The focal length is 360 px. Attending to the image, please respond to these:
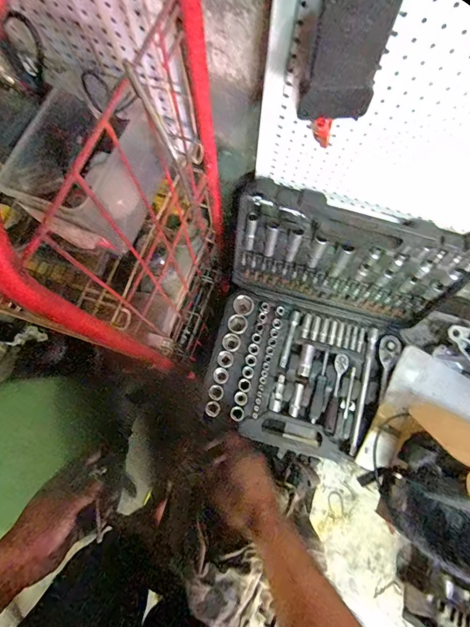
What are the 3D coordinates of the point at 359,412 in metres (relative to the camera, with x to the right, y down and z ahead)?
(0.245, 0.194, 0.701)

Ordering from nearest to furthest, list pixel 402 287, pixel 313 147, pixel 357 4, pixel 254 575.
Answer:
1. pixel 357 4
2. pixel 313 147
3. pixel 254 575
4. pixel 402 287

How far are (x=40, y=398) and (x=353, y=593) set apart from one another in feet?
3.02

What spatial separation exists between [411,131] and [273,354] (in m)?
0.47

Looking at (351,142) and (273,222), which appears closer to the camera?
(351,142)

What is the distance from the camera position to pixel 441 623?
59.6cm

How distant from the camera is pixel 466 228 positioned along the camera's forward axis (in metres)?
0.50

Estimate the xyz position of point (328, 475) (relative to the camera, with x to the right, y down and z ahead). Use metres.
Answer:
(0.187, 0.321, 0.720)

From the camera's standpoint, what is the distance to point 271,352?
73.3cm

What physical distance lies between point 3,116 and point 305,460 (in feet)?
2.33

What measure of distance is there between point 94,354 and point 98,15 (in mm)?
899

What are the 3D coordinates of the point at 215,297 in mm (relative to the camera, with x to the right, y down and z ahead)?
(-52, -45, 1013)

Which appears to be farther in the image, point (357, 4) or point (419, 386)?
point (419, 386)

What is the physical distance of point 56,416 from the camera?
1.07m

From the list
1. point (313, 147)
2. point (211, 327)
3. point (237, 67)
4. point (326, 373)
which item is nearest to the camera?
point (237, 67)

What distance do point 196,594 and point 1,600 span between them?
28.2cm

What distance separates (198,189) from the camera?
0.57m

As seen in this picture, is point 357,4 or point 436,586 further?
point 436,586

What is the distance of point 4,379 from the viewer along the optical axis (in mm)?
1171

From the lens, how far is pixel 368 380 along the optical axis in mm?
715

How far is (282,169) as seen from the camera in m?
0.50

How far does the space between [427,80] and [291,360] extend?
52.3 cm

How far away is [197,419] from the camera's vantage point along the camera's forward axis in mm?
716
